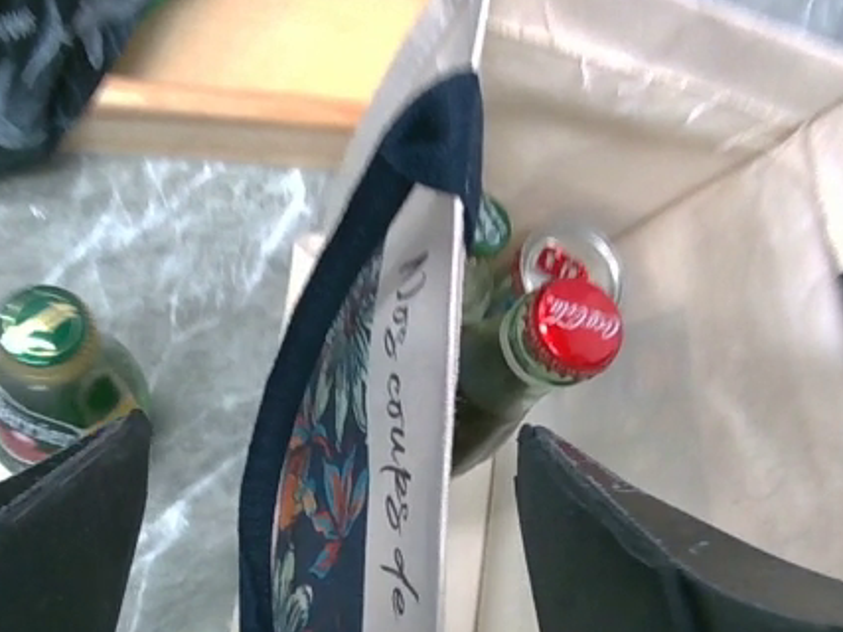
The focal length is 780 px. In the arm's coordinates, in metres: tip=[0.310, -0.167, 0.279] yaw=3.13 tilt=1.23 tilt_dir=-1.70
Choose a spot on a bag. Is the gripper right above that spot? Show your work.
Bag: pixel (784, 395)
Where the gripper would land: (190, 542)
Error right in the picture ~ 0.185 m
Error up in the picture ~ 0.042 m
Picture right, in the arm's axes = (cos(yaw), sin(yaw)) = (cos(3.13), sin(3.13)) = (-1.000, 0.012)
Picture up, in the arm's axes = (-sin(yaw), cos(yaw)) = (-0.012, -1.000)
Move = error right * picture right + error up * picture up = 0.185 * (-1.000, 0.012) + 0.042 * (-0.012, -1.000) = (-0.186, -0.040) m
New position = tip + move = (0.310, -0.167) + (-0.186, -0.040) = (0.124, -0.207) m
Length of the move = sqrt((-0.186)**2 + (-0.040)**2) = 0.190 m
Lined up (within 0.02 m)? 0.190 >= 0.02, so no
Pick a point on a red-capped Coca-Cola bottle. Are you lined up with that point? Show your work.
Red-capped Coca-Cola bottle: pixel (559, 336)
Where the gripper would land: (190, 542)
Error right in the picture ~ 0.066 m
Error up in the picture ~ 0.036 m
Picture right, in the arm's axes = (cos(yaw), sin(yaw)) = (cos(3.13), sin(3.13)) = (-1.000, 0.012)
Picture up, in the arm's axes = (-sin(yaw), cos(yaw)) = (-0.012, -1.000)
Move = error right * picture right + error up * picture up = 0.066 * (-1.000, 0.012) + 0.036 * (-0.012, -1.000) = (-0.066, -0.035) m
New position = tip + move = (0.310, -0.167) + (-0.066, -0.035) = (0.244, -0.202) m
Length of the move = sqrt((-0.066)**2 + (-0.035)**2) = 0.075 m
Lined up (within 0.02 m)? 0.075 >= 0.02, so no
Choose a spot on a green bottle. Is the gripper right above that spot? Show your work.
Green bottle: pixel (60, 380)
Where the gripper would land: (190, 542)
Error right in the picture ~ -0.058 m
Error up in the picture ~ 0.031 m
Picture right, in the arm's axes = (cos(yaw), sin(yaw)) = (cos(3.13), sin(3.13)) = (-1.000, 0.012)
Picture up, in the arm's axes = (-sin(yaw), cos(yaw)) = (-0.012, -1.000)
Move = error right * picture right + error up * picture up = -0.058 * (-1.000, 0.012) + 0.031 * (-0.012, -1.000) = (0.058, -0.032) m
New position = tip + move = (0.310, -0.167) + (0.058, -0.032) = (0.368, -0.199) m
Length of the move = sqrt(0.058**2 + (-0.032)**2) = 0.066 m
Lined up (within 0.02 m)? 0.066 >= 0.02, so no
